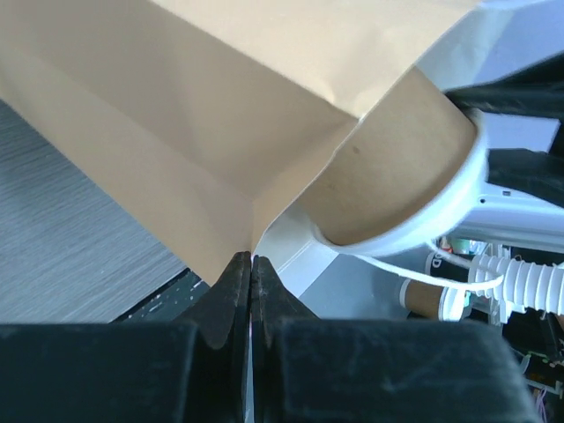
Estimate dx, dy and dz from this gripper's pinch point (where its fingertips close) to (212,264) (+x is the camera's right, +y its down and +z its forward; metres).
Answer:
(-0.016, 0.003, 0.007)

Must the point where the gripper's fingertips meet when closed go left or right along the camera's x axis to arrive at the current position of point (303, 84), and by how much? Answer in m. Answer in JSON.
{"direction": "right", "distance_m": 0.018}

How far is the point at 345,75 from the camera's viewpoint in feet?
0.31

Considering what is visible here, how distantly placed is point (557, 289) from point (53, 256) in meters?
0.82

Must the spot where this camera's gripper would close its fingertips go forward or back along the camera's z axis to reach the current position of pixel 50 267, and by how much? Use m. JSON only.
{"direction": "forward", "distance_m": 0.145}

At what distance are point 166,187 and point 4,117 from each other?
202 mm

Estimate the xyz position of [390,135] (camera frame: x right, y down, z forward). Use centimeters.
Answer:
(3.9, -2.8, 14.2)

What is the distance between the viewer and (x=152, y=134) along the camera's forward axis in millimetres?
133

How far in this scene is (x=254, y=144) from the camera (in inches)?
4.40

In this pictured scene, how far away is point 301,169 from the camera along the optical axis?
10.9 centimetres

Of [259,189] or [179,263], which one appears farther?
[179,263]

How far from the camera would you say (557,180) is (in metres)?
0.17

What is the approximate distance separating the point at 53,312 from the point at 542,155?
0.35 metres

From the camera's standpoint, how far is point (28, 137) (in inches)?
10.76

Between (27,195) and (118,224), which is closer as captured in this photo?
(27,195)

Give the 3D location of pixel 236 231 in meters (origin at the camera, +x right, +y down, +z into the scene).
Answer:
(-0.017, 0.007, 0.137)

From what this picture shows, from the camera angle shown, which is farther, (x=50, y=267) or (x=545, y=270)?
(x=545, y=270)

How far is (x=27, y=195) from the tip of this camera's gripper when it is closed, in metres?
0.22

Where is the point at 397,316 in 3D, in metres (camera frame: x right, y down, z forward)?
(0.239, 0.219, 0.805)

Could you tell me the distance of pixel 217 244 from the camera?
0.484ft

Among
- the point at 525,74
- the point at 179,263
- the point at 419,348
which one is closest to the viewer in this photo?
the point at 419,348

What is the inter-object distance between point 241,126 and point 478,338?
0.289ft

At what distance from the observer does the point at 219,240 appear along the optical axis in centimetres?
14.5

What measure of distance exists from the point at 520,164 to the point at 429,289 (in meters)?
0.64

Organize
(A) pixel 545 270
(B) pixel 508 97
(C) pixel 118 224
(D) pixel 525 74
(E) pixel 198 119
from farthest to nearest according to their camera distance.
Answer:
(A) pixel 545 270, (C) pixel 118 224, (D) pixel 525 74, (B) pixel 508 97, (E) pixel 198 119

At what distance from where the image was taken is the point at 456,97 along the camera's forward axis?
0.562ft

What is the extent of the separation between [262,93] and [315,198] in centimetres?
6.9
